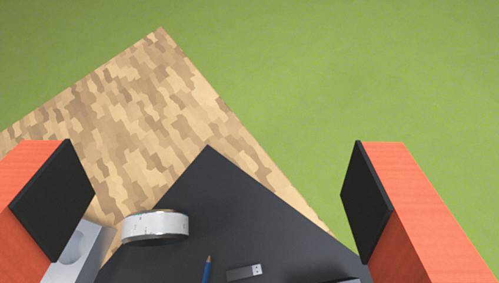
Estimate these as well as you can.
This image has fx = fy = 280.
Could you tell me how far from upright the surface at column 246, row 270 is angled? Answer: 90 deg
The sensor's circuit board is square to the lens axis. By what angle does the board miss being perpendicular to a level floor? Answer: 64 deg
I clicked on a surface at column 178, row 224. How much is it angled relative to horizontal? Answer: 66 deg
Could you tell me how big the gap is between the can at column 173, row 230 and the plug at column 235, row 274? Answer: 0.067 meters
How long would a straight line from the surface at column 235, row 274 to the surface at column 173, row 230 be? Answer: 0.100 meters
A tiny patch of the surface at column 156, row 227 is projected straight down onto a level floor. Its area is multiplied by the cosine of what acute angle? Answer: 28 deg
